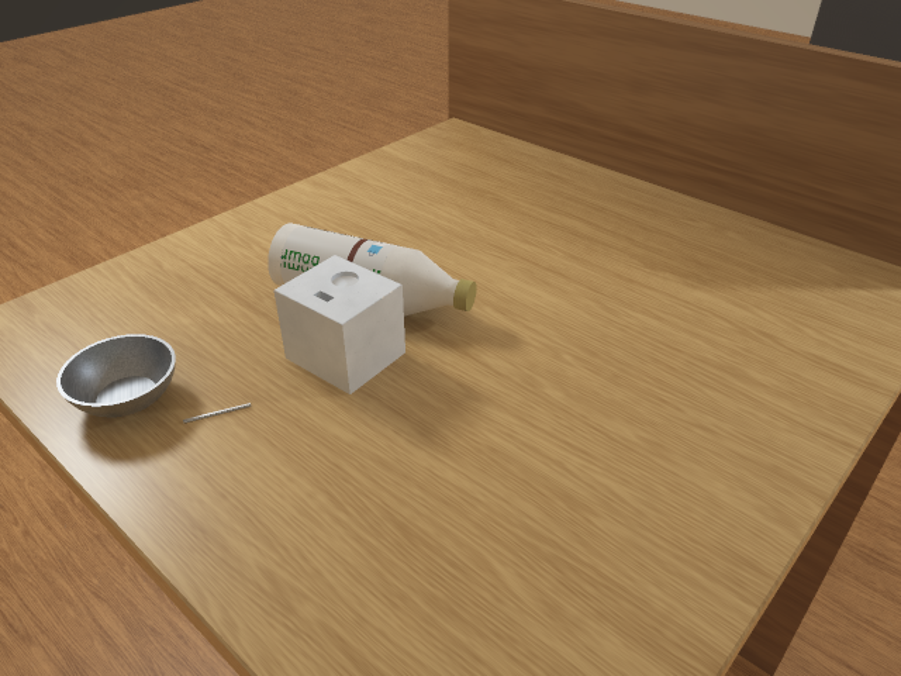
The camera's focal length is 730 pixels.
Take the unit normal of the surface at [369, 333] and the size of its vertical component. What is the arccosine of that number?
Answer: 90 degrees
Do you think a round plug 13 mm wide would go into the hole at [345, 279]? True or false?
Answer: true
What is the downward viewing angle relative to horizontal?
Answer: 38 degrees
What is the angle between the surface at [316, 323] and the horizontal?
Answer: 90 degrees
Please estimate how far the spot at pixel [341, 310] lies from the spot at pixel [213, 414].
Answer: 143 mm
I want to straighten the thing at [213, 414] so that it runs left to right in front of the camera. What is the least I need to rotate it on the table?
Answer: 22 degrees
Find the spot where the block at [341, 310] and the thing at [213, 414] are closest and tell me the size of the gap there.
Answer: 63 mm
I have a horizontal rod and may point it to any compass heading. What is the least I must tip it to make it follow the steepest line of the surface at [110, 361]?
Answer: 56 degrees
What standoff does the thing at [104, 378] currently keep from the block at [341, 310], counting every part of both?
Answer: 94 mm
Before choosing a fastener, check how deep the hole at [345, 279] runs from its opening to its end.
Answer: 5 mm
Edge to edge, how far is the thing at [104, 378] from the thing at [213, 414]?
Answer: 29 mm
